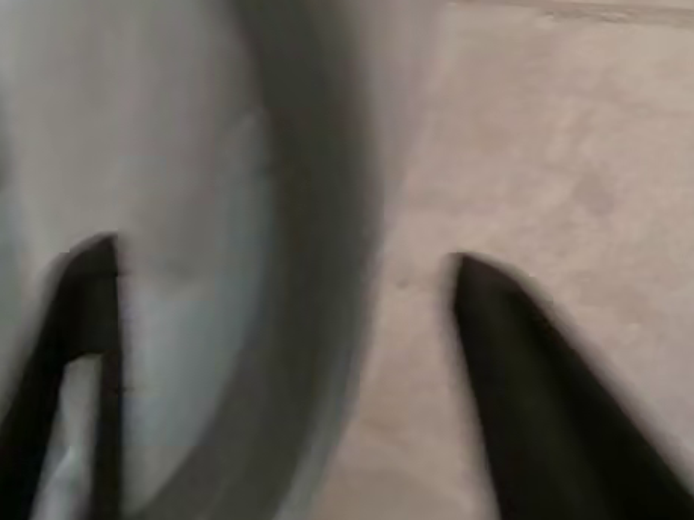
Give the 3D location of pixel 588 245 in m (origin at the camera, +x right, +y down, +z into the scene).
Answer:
(0.109, -0.006, 0.465)

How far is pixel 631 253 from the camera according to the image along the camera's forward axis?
1.535 feet

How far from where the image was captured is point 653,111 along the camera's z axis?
1.385 ft

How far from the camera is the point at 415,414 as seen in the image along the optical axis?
0.534 metres

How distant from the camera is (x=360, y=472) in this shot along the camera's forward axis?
1.850 ft

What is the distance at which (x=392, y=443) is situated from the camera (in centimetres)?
54.8

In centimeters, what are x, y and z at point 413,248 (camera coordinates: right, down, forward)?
(2.9, -0.5, 46.4)

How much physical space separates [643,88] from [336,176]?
0.320m

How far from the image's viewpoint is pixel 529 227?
45.7cm

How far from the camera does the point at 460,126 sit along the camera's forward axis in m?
0.423

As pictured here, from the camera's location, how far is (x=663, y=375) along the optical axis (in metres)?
0.517

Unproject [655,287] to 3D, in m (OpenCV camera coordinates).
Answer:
(0.143, 0.014, 0.481)

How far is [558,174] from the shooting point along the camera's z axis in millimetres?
440

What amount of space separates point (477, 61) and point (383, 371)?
178 mm

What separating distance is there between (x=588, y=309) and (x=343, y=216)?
15.01 inches
